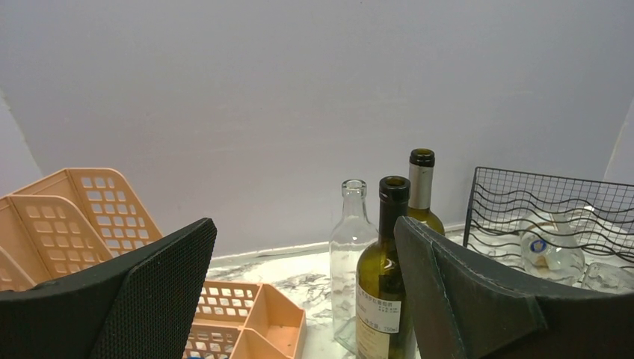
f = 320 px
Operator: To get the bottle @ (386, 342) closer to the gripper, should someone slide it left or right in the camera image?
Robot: Left
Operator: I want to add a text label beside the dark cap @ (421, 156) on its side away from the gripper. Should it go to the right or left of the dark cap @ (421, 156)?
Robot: Right
